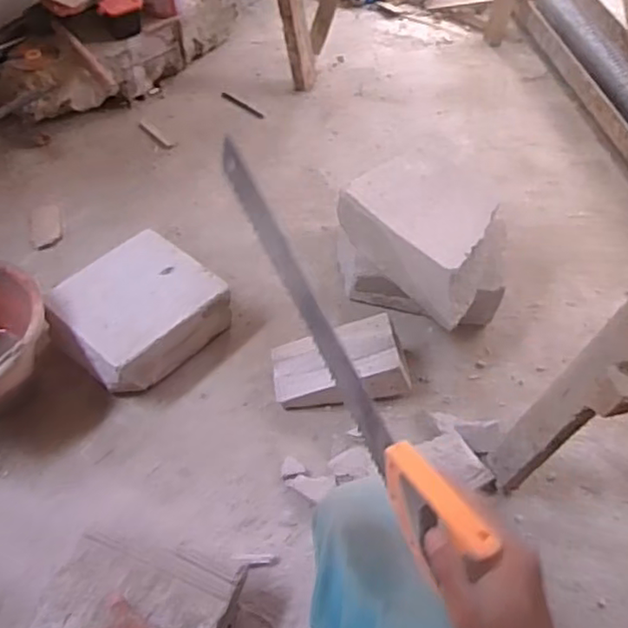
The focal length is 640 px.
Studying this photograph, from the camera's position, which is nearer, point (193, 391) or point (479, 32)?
point (193, 391)

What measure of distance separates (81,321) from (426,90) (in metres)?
1.05

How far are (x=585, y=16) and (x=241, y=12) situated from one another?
0.86 meters

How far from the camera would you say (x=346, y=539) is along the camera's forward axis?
576 mm

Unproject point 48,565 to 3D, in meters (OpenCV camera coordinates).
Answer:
(-0.345, 0.327, 0.827)

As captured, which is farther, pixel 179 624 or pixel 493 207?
pixel 493 207

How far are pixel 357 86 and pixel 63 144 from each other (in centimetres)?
69.3

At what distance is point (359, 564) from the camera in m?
0.56

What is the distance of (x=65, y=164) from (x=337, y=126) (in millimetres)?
590

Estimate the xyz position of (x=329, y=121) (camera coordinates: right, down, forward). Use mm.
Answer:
(34, -438, 1448)

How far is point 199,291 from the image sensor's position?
3.298 ft

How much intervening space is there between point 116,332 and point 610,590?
30.41 inches

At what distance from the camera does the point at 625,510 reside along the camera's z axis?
3.036 feet

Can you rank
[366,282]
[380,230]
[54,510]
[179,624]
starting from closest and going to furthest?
1. [179,624]
2. [54,510]
3. [380,230]
4. [366,282]

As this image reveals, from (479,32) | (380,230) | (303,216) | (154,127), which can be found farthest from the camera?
(479,32)

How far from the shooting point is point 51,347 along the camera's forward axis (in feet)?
3.35

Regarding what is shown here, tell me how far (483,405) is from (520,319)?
202mm

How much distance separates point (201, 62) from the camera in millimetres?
1566

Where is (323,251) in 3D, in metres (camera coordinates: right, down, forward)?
(0.017, -0.120, 1.211)

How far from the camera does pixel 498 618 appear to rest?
0.44m

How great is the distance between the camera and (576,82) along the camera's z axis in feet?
5.11

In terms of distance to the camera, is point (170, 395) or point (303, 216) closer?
point (170, 395)

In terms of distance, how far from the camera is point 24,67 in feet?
4.32
